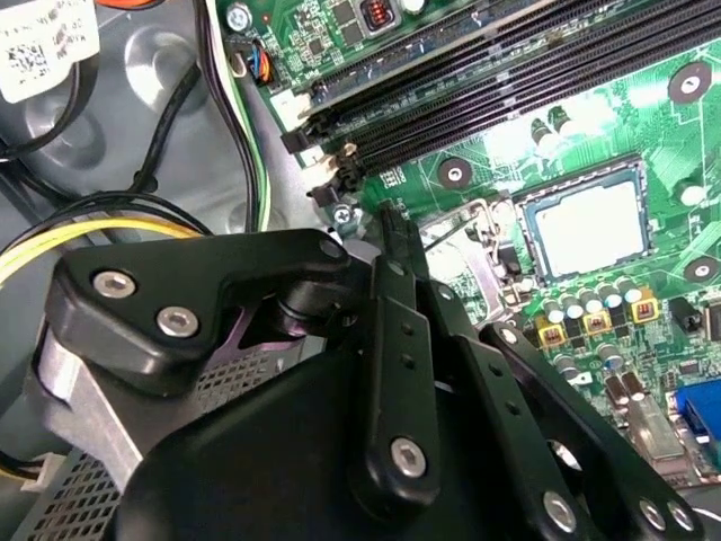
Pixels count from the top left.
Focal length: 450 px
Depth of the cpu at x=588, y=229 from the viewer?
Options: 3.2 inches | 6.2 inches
6.2 inches
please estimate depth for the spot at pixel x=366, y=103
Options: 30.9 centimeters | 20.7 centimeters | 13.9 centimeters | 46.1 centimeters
13.9 centimeters
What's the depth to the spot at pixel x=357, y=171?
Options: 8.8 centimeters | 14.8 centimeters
14.8 centimeters
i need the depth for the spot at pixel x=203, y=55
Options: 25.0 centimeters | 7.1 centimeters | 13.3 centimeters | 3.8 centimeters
13.3 centimeters
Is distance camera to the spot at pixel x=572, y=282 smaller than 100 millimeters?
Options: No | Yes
No
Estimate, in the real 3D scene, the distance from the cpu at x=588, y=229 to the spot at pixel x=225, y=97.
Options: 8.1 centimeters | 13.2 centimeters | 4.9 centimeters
13.2 centimeters
